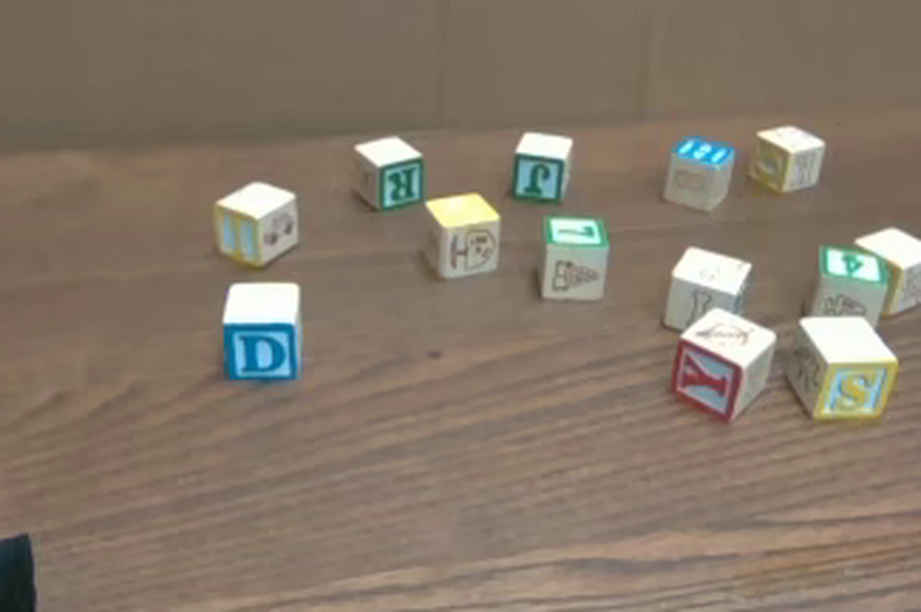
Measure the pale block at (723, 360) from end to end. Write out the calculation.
Actual size: about 4.0 cm
Endpoints: (703, 406), (742, 318)
Size in the image = sqrt((742 - 703)^2 + (406 - 318)^2) = 96 px
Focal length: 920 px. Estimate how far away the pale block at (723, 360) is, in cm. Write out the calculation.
Distance from the camera = focal length * actual size / size in the image = 920 * 4.0 / 96 = 38.3 cm
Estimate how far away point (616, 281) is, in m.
0.47
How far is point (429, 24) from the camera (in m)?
0.60
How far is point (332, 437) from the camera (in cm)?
36.3
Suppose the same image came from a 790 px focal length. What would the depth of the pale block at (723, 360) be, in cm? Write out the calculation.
Distance from the camera = focal length * actual size / size in the image = 790 * 4.0 / 96 = 32.9 cm
